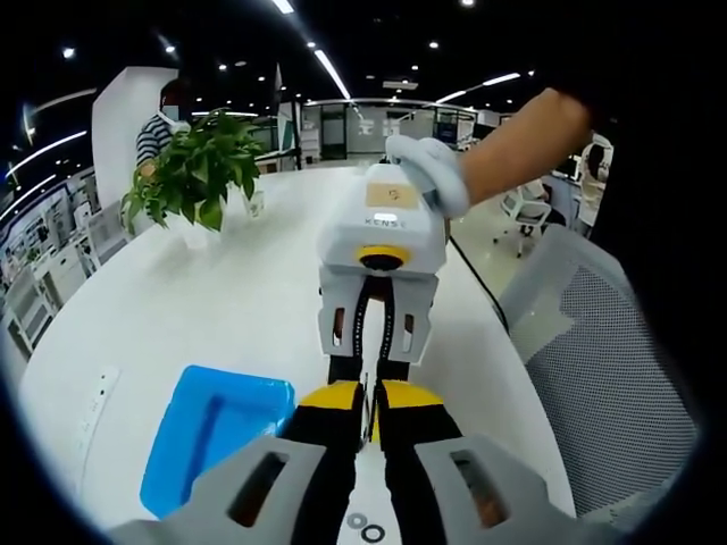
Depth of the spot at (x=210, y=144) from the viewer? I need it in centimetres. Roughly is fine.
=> 40cm
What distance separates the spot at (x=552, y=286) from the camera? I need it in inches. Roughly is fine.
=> 10in
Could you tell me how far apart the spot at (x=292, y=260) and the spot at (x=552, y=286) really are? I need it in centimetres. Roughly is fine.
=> 45cm
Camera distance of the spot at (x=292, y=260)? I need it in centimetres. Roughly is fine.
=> 46cm
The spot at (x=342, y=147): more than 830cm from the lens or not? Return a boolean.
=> False
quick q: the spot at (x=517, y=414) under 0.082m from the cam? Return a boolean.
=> False
